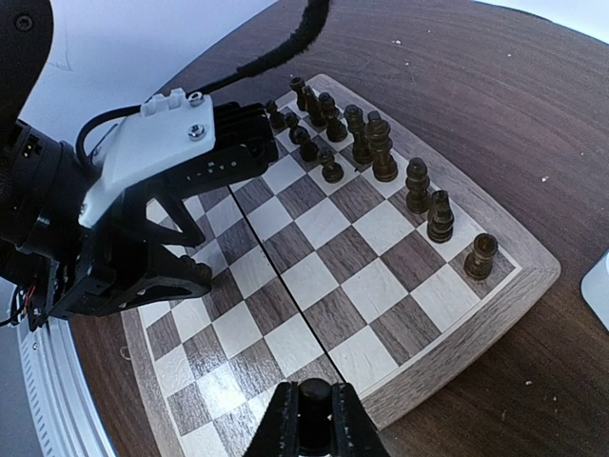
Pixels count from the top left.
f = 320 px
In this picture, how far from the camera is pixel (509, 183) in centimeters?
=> It's about 21.4 cm away.
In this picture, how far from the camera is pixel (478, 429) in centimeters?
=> It's about 14.5 cm away.
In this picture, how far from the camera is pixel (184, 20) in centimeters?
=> It's about 50.9 cm away.
